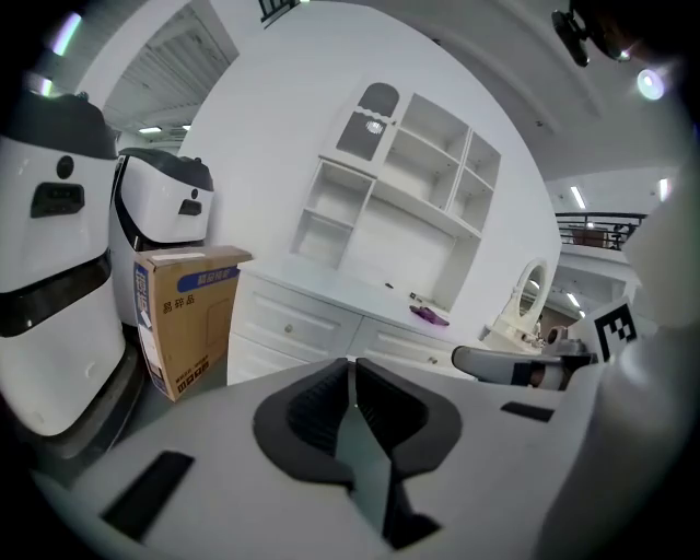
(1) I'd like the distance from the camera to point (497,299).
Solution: 1166 mm
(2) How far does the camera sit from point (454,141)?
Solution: 780 mm
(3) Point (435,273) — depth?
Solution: 1066 mm
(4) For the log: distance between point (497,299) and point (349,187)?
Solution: 1500 mm
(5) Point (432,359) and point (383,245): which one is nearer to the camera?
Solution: point (432,359)
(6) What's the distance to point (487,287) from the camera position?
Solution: 1126 mm
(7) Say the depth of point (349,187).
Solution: 899 mm
